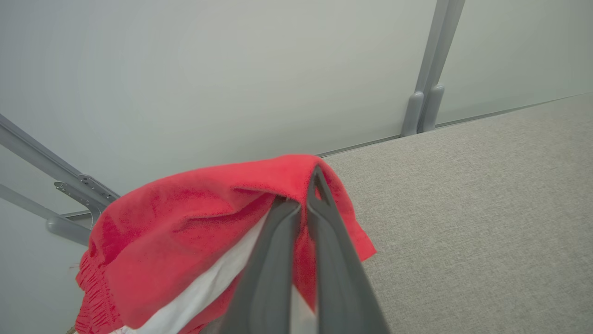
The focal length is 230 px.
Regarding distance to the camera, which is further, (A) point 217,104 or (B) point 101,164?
(B) point 101,164

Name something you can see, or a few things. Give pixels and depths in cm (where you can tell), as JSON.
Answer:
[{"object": "pale wall", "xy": [231, 69], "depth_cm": 48.7}, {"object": "gathered waistband", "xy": [92, 287]}]

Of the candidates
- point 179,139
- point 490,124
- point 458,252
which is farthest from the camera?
point 179,139

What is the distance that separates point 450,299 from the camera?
210 mm

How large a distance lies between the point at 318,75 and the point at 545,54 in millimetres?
642

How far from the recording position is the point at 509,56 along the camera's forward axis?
578mm

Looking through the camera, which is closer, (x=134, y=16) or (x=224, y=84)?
(x=134, y=16)

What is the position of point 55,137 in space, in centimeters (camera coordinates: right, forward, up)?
(-60.3, 53.6, 5.2)

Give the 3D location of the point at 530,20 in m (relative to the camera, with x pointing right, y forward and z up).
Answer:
(0.558, 0.506, 0.329)

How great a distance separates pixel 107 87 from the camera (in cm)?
47.1

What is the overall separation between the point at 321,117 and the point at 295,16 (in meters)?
0.260

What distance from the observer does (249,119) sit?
1.939 feet

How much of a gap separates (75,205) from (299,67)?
740mm

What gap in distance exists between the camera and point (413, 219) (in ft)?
0.875

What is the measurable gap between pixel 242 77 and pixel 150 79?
0.194 m

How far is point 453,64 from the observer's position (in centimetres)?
57.7

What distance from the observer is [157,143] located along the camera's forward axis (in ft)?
1.975

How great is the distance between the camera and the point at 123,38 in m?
0.409
